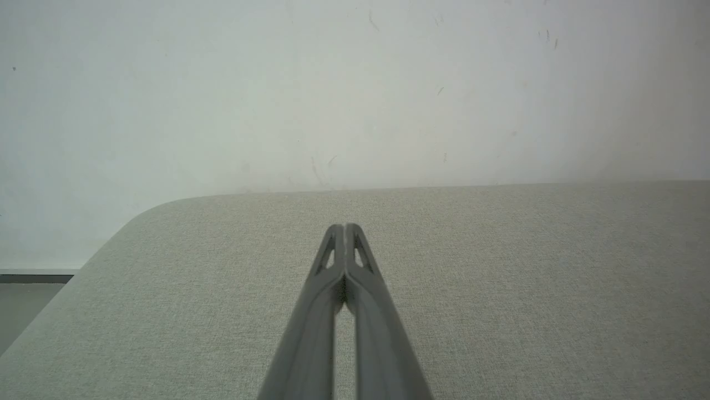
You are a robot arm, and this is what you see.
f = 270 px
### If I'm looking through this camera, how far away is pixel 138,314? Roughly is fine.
25cm

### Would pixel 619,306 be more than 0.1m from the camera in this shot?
yep

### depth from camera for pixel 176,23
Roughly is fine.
43cm

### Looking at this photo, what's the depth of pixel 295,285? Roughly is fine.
26cm

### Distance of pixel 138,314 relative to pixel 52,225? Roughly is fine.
68cm

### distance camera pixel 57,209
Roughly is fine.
62cm

